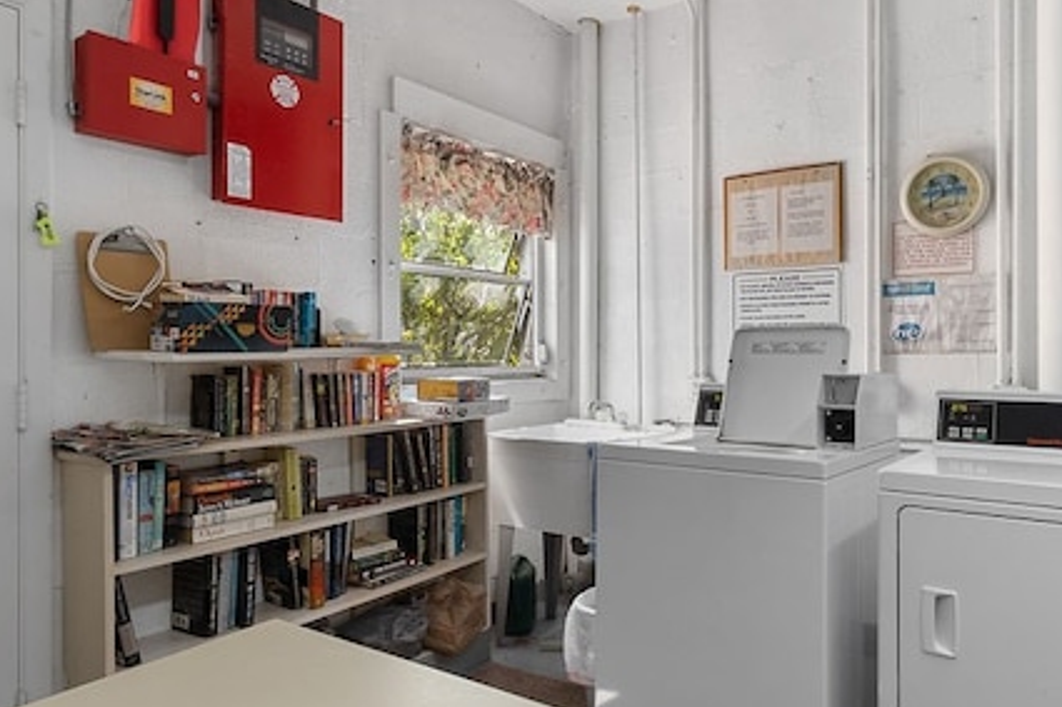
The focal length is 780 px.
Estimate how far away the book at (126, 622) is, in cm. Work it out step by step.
Opposite edges: (121, 577), (128, 668)
Actual size: about 25.7 cm
Size in the image = sqrt((128 - 121)^2 + (668 - 577)^2) = 91 px
Depth = focal length * actual size / size in the image = 780 * 25.7 / 91 = 220.3 cm
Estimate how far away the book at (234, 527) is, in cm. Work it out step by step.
Opposite edges: (181, 532), (277, 516)
Actual size: about 29.0 cm
Size in the image = sqrt((277 - 181)^2 + (532 - 516)^2) = 97 px
Depth = focal length * actual size / size in the image = 780 * 29.0 / 97 = 233.2 cm
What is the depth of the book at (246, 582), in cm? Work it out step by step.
Opposite edges: (250, 547), (247, 627)
Actual size: about 25.2 cm
Size in the image = sqrt((250 - 247)^2 + (627 - 547)^2) = 80 px
Depth = focal length * actual size / size in the image = 780 * 25.2 / 80 = 245.7 cm
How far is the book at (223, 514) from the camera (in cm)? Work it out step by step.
Opposite edges: (181, 514), (277, 514)
Actual size: about 28.4 cm
Size in the image = 277 - 181 = 96 px
Depth = focal length * actual size / size in the image = 780 * 28.4 / 96 = 230.8 cm
